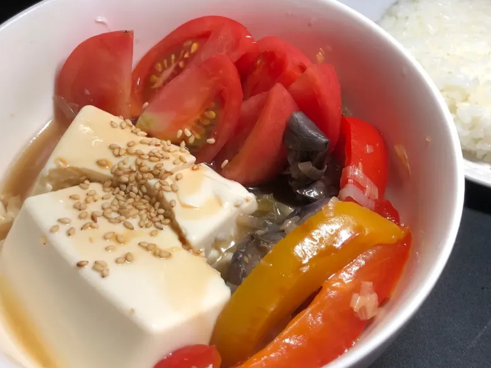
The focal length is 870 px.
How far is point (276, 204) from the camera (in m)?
0.292
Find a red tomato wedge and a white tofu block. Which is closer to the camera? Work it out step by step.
Red tomato wedge: pixel (190, 53), depth: about 30.0 cm
White tofu block: pixel (111, 301), depth: about 24.2 cm
Depths: 24.2 < 30.0
Closer: white tofu block
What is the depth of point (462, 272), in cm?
32.9
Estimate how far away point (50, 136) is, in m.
0.301
